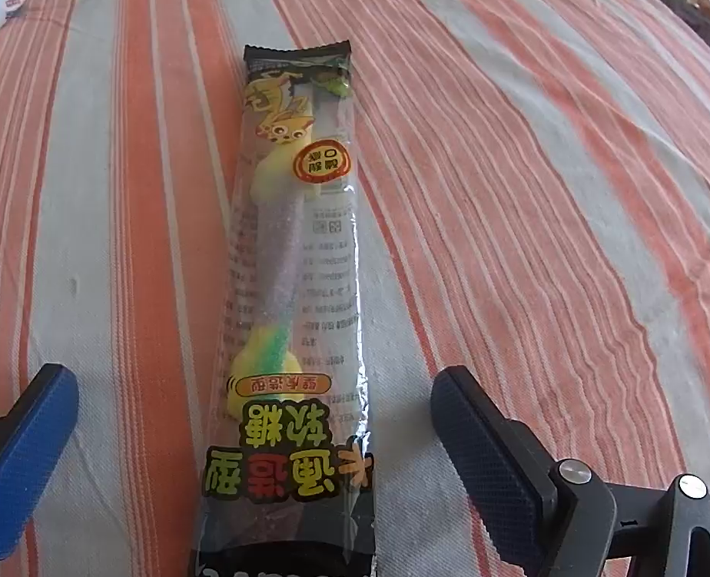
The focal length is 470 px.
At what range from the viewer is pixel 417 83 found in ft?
0.614

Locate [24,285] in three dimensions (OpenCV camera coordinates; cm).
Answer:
(-9.6, 0.1, 11.5)

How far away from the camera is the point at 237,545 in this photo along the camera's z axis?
84mm

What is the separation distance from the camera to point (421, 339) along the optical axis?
0.131 meters

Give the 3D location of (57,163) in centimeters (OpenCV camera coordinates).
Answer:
(-10.3, -4.3, 13.8)

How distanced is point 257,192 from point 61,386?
0.255ft

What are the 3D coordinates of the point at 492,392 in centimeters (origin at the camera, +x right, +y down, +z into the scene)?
(3.9, 2.9, 12.6)

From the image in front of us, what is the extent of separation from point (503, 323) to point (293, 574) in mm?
89

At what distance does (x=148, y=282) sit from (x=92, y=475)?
0.056 metres

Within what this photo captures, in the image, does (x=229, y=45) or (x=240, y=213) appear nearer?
(x=240, y=213)

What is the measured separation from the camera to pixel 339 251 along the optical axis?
12.7 centimetres

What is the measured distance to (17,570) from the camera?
7.9 cm

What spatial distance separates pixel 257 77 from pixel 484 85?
0.102 meters

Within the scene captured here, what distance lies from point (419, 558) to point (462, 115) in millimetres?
156

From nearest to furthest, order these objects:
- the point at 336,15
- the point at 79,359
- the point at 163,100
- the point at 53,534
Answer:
the point at 53,534 < the point at 79,359 < the point at 163,100 < the point at 336,15

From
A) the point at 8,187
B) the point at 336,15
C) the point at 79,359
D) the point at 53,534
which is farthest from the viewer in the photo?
the point at 336,15

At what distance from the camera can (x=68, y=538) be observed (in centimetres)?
8.7

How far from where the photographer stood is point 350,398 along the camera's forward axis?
4.12 inches

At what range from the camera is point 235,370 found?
4.17 inches

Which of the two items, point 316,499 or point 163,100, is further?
point 163,100

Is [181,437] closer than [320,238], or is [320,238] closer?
[181,437]

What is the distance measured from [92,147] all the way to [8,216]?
0.040m

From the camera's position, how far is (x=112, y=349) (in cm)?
11.3
